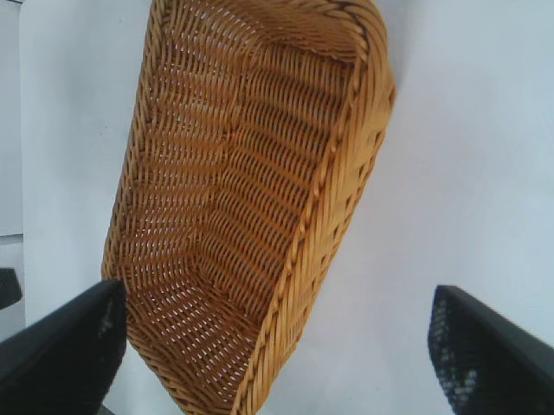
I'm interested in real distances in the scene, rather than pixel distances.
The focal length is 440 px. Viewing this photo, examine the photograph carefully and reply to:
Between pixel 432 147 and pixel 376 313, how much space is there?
0.380ft

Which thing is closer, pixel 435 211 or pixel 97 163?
pixel 435 211

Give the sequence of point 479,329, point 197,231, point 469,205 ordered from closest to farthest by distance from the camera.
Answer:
point 479,329, point 469,205, point 197,231

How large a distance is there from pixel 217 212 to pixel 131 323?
0.375 feet

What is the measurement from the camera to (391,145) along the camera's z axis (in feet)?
0.938

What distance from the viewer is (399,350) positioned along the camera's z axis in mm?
291

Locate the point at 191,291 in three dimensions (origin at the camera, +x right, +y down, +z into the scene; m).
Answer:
(-0.081, 0.086, 0.393)

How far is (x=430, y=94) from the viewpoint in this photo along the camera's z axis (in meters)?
0.275

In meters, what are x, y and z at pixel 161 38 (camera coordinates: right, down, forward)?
(-0.088, -0.112, 0.321)

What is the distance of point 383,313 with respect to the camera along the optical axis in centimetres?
29.6

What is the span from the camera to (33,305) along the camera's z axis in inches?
26.04

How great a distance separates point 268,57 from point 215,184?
0.118 m

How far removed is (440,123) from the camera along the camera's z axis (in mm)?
272

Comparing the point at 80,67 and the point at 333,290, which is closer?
the point at 333,290

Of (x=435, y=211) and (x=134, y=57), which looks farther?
(x=134, y=57)

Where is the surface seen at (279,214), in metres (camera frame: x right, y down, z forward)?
(-0.004, 0.016, 0.349)

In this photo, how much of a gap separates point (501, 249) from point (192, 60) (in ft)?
0.818

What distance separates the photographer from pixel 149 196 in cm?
36.5

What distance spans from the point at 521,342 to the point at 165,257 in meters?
0.338

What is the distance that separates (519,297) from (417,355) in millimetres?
73

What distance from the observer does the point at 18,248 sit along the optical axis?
2.289 feet

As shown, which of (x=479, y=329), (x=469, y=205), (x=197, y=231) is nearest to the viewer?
(x=479, y=329)

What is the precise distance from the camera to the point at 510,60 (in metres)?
0.248
